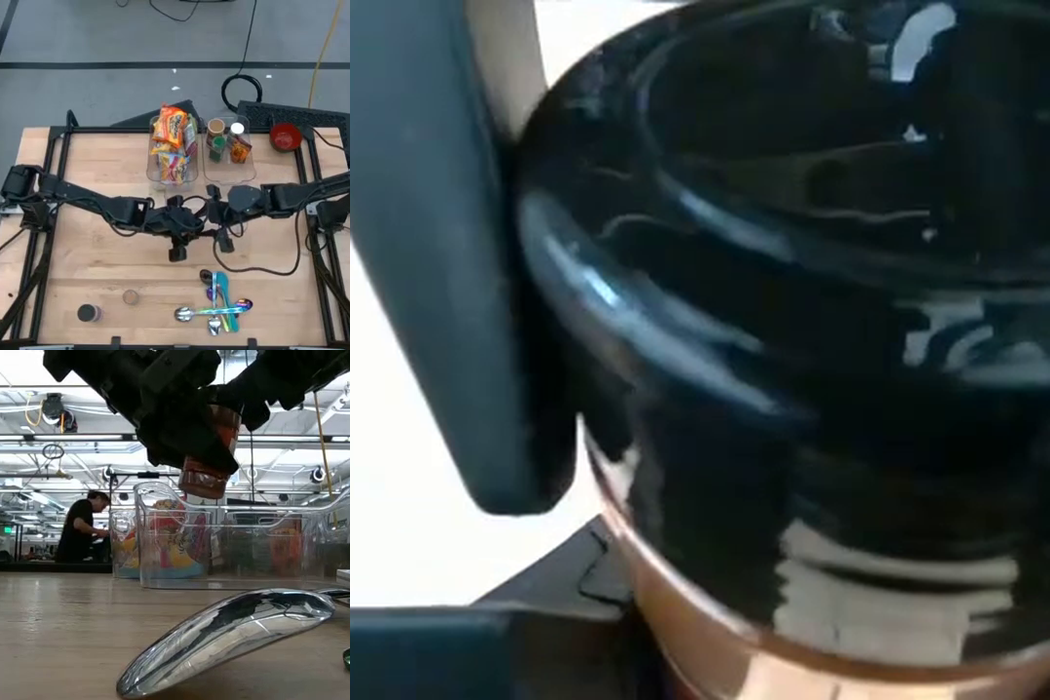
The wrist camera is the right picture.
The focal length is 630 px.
Q: The point at (426,485) or the point at (528,652), farther from camera?
A: the point at (426,485)
Q: What's the depth to the point at (457,613)? Round it. Write numbers in words.
A: four centimetres
Q: Which object has the greater depth, the point at (476,611) or the point at (405,381)?
A: the point at (405,381)
Q: Camera-to-point at (376,312) range? Round it. Write numbers in words.
A: twenty-eight centimetres
Q: So how far away from us is the point at (359,409) in this picture? Round it. Write numbers in words.
A: twenty-five centimetres
Q: How far is the point at (426,485) located from the point at (528,652)? Round it. Write numbers in words.
A: twenty-two centimetres
Q: Distance, the point at (405,381) to the point at (457,613)? Round it. Write numbers in words.
A: twenty-four centimetres
